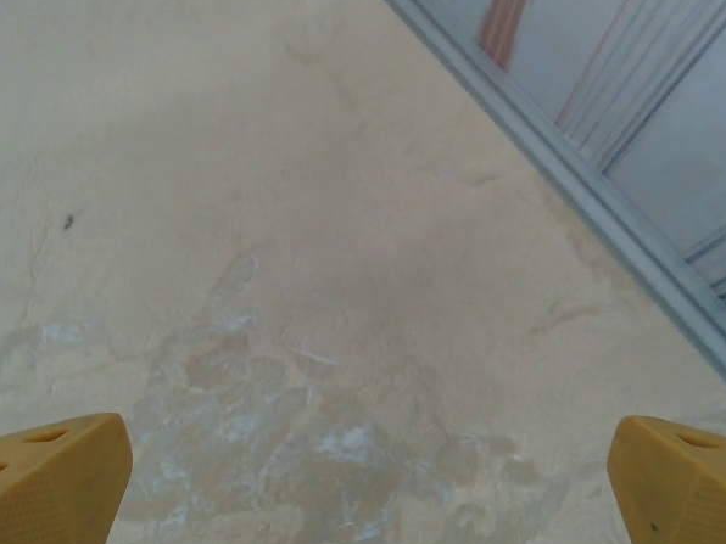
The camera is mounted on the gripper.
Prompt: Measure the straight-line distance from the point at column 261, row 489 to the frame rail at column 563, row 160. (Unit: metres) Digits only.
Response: 0.238

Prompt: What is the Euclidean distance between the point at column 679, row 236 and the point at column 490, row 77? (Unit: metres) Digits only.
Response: 0.152

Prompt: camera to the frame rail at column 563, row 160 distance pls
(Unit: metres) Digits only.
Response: 0.281

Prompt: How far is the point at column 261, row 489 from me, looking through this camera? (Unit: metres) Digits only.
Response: 0.187

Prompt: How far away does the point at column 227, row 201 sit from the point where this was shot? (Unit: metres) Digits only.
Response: 0.238

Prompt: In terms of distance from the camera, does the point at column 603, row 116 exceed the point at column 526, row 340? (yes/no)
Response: Yes.

